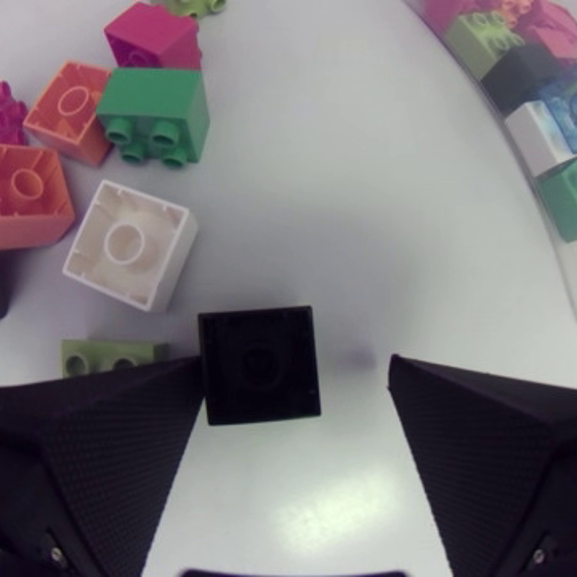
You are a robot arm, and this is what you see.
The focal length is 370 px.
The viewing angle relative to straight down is 9 degrees.
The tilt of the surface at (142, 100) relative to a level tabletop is 1 degree.
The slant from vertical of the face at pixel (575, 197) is 5 degrees.
